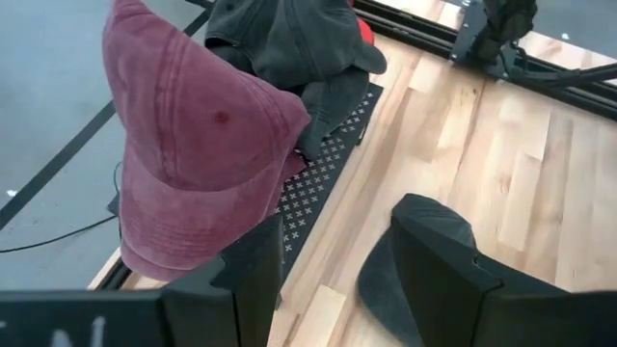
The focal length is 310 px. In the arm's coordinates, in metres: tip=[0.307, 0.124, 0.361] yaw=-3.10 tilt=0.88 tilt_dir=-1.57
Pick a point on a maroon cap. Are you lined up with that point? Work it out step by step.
Maroon cap: pixel (193, 145)
Where the gripper would land if lowered straight down: (309, 326)
Error right in the picture ~ -0.087 m
Error up in the picture ~ 0.084 m
Picture right, in the arm's axes = (cos(yaw), sin(yaw)) = (cos(-3.10), sin(-3.10)) = (-0.999, -0.042)
Picture up, in the arm's axes = (-sin(yaw), cos(yaw)) = (0.042, -0.999)
Move = error right * picture right + error up * picture up = -0.087 * (-0.999, -0.042) + 0.084 * (0.042, -0.999) = (0.090, -0.080) m
New position = tip + move = (0.307, 0.124) + (0.090, -0.080) = (0.397, 0.044) m
Distance to move = sqrt(0.090**2 + (-0.080)**2) = 0.120 m
Lined up (within 0.02 m)? 0.120 >= 0.02, so no
